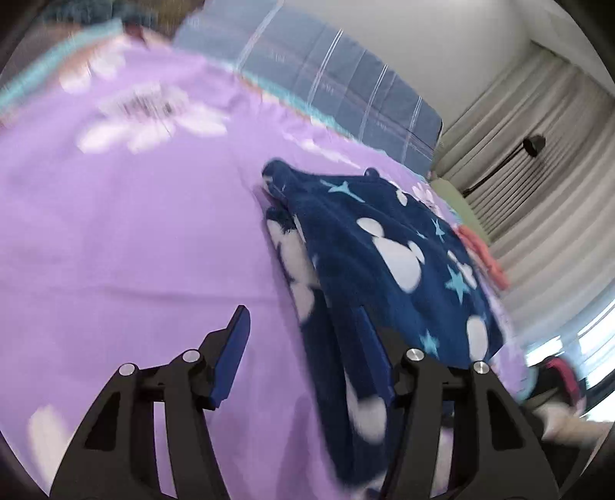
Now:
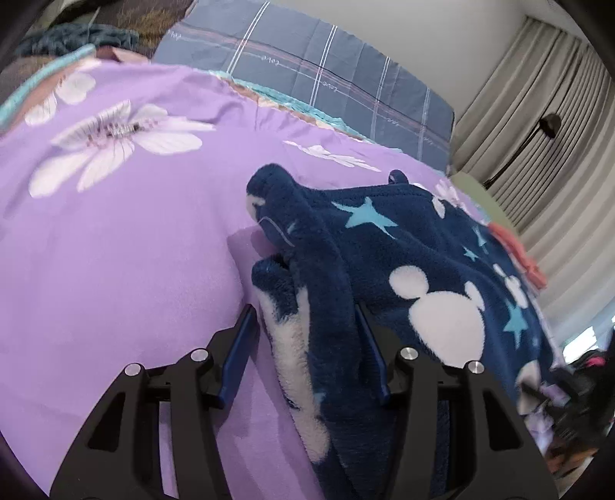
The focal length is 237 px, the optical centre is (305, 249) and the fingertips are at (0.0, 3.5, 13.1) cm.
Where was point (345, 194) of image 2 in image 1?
[329, 177]
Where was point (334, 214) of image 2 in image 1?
[320, 185]
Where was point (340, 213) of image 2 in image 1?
[324, 185]
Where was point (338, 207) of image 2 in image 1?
[324, 183]
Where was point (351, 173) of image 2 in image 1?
[335, 166]
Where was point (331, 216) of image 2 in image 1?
[318, 186]
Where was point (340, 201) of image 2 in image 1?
[325, 180]
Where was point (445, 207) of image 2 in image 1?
[408, 198]
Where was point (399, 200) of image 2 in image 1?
[368, 185]
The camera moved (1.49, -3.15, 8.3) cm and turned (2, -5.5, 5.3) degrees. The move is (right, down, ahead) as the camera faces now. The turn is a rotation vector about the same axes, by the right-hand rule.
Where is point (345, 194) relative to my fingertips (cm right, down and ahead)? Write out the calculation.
In image 1: (329, 177)
Lens distortion: too large to triangulate
Depth ≈ 17.7 cm
Right of the camera ≈ 3.1 cm
Down from the camera ≈ -4.3 cm
From the fingertips = (right, down, depth) - fingertips = (3.1, -4.3, 17.7) - (0.0, 3.5, 13.1) = (3.1, -7.8, 4.6) cm
Would the fingertips close on that exact spot? no
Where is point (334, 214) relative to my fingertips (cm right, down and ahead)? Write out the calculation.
In image 1: (320, 185)
Lens distortion: too large to triangulate
Depth ≈ 15.2 cm
Right of the camera = (x - centre x) × depth / focal length = (334 - 305) × 15.2 / 237 = 1.9 cm
Down from the camera = (y - centre y) × depth / focal length = (214 - 249) × 15.2 / 237 = -2.2 cm
From the fingertips = (right, down, depth) - fingertips = (1.9, -2.2, 15.2) - (0.0, 3.5, 13.1) = (1.9, -5.7, 2.1) cm
Would the fingertips close on that exact spot? no
